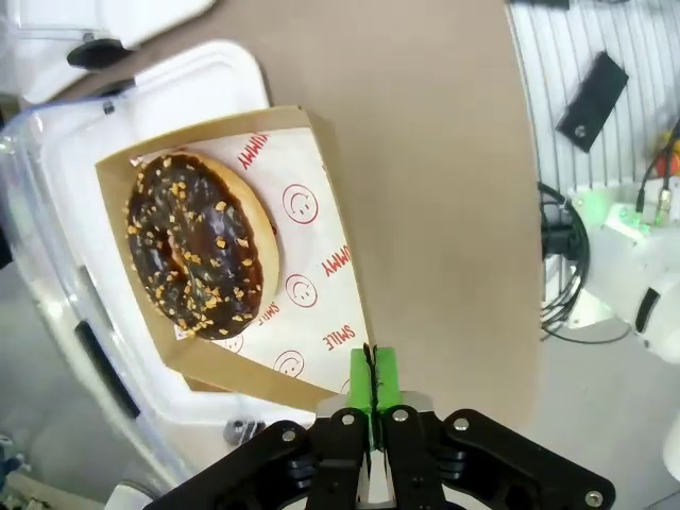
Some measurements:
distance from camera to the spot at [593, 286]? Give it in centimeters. 49.3 centimeters
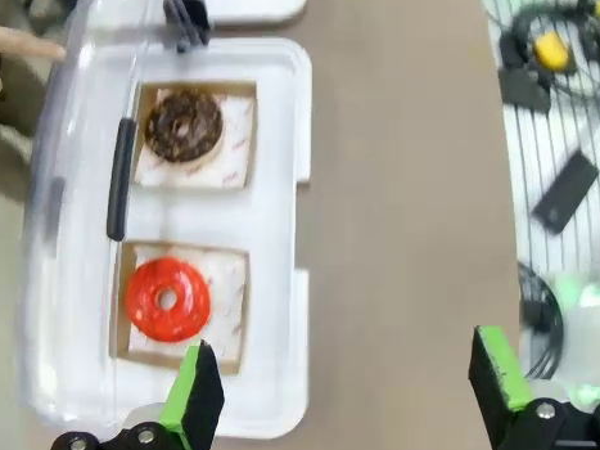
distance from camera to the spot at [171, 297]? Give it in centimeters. 47.7 centimeters
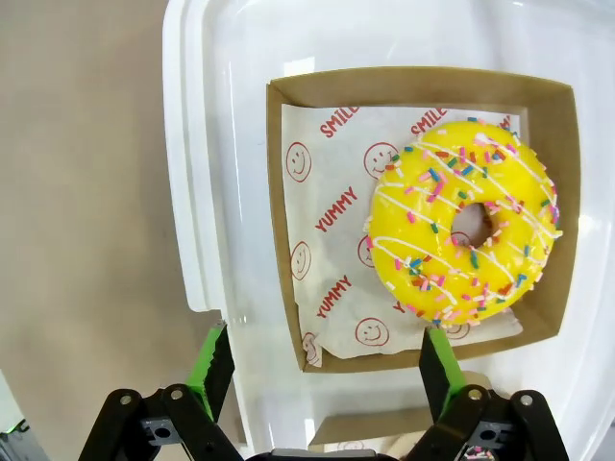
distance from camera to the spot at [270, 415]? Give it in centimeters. 20.2 centimeters
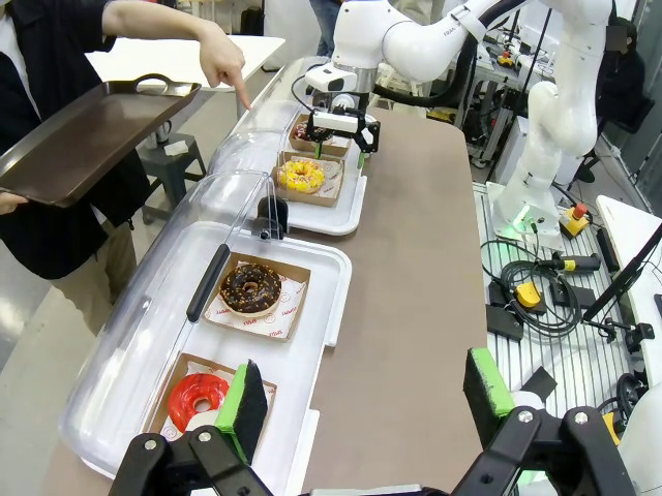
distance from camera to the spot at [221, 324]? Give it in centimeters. 52.9 centimeters
